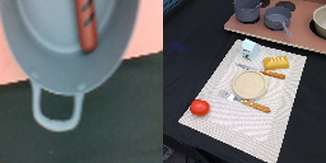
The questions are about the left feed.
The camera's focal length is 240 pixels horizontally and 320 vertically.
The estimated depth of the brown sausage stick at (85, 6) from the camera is 0.270 m.
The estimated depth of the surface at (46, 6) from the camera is 0.284 m.
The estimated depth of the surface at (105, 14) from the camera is 0.288 m.
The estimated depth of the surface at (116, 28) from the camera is 0.273 m.
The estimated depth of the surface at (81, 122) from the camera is 0.343 m.
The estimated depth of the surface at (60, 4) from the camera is 0.284 m.
